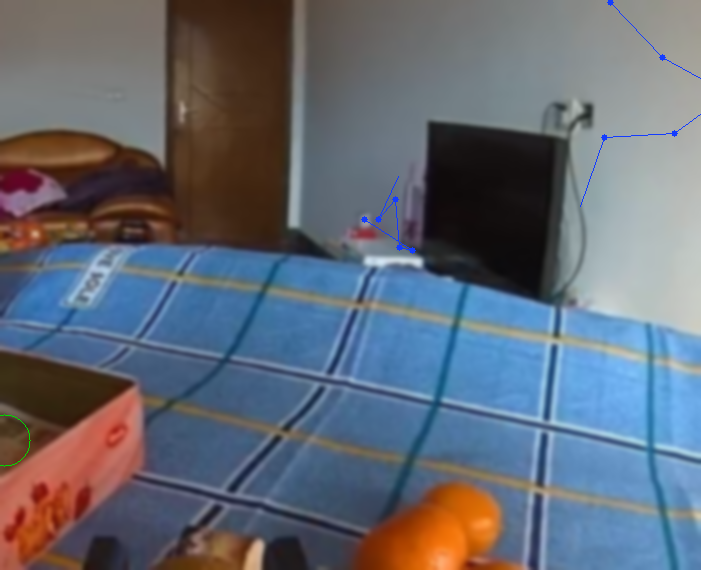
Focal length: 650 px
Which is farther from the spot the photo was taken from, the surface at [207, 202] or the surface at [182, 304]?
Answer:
The surface at [207, 202] is farther.
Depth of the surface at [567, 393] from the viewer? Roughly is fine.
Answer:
About 443 millimeters.
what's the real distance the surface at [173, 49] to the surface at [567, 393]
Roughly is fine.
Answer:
~4318 millimeters
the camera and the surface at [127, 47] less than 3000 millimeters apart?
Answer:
No
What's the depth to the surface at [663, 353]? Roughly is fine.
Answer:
Estimated at 463 millimeters.
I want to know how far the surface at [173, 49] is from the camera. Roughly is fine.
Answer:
4187 millimeters, roughly.
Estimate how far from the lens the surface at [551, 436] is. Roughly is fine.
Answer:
Looks like 411 millimeters.
